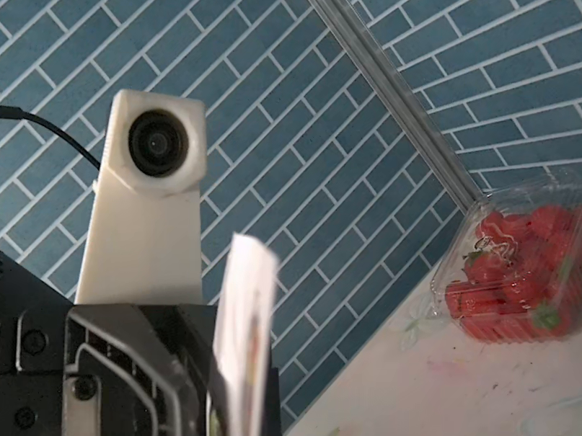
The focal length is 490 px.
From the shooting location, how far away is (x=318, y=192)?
0.806 metres

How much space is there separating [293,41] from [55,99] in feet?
1.217

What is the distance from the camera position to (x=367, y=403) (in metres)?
0.671

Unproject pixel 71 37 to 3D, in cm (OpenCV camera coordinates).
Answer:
(-31.3, -23.6, 66.7)

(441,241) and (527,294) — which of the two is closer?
(527,294)

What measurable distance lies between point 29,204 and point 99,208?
1.881ft

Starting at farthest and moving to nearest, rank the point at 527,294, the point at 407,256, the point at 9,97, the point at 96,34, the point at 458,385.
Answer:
the point at 407,256 → the point at 96,34 → the point at 9,97 → the point at 458,385 → the point at 527,294

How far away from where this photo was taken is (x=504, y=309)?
0.563 m

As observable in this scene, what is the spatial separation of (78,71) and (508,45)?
55.5 centimetres

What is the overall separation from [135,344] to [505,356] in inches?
21.46

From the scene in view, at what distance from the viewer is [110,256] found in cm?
15.4

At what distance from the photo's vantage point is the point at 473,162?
0.833 m

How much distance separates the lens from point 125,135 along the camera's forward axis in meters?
0.168

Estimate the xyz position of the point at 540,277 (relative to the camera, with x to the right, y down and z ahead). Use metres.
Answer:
(0.258, 0.062, 0.558)

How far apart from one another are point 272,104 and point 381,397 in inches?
17.03

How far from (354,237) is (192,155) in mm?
673

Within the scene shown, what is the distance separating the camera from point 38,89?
650 mm

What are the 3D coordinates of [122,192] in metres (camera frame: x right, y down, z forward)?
(-0.059, -0.008, 0.164)

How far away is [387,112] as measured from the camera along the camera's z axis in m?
0.847

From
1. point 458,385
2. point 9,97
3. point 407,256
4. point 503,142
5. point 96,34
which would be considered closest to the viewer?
point 458,385

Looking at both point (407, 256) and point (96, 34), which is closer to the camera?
point (96, 34)

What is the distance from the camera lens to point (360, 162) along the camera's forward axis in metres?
0.832

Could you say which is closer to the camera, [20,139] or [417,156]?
[20,139]
